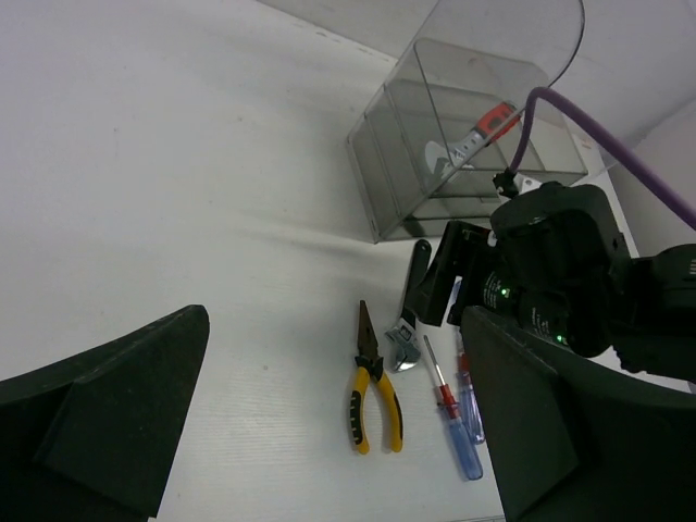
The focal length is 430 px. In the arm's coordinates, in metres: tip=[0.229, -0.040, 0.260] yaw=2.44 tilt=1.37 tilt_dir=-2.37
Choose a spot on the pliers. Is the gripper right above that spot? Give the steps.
Pliers: pixel (371, 364)
Where the gripper would land: (208, 412)
Gap right in the picture ≈ 0.160 m
Gap up in the picture ≈ 0.058 m
Picture right, in the arm's axes = (cos(yaw), sin(yaw)) = (cos(2.44), sin(2.44)) = (-0.764, 0.645)
Picture up, in the arm's axes = (-sin(yaw), cos(yaw)) = (-0.645, -0.764)
Move = gap right × picture right + gap up × picture up = 0.160 × (-0.764, 0.645) + 0.058 × (-0.645, -0.764) = (-0.160, 0.059) m
Goal = tip + move = (0.229, -0.040) + (-0.160, 0.059) = (0.069, 0.019) m
Distance to move = √((-0.160)² + 0.059²) = 0.171 m
Lined up (within 0.02 m)? 0.171 ≥ 0.02, so no
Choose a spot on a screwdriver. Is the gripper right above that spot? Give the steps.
Screwdriver: pixel (468, 456)
Where the gripper would land: (208, 412)
Gap right in the picture ≈ 0.276 m
Gap up in the picture ≈ -0.031 m
Picture right, in the arm's axes = (cos(yaw), sin(yaw)) = (cos(2.44), sin(2.44)) = (-0.764, 0.645)
Picture up, in the arm's axes = (-sin(yaw), cos(yaw)) = (-0.645, -0.764)
Move = gap right × picture right + gap up × picture up = 0.276 × (-0.764, 0.645) + (-0.031) × (-0.645, -0.764) = (-0.191, 0.202) m
Goal = tip + move = (0.229, -0.040) + (-0.191, 0.202) = (0.038, 0.162) m
Distance to move = √((-0.191)² + 0.202²) = 0.278 m
Lined up (within 0.02 m)? 0.278 ≥ 0.02, so no
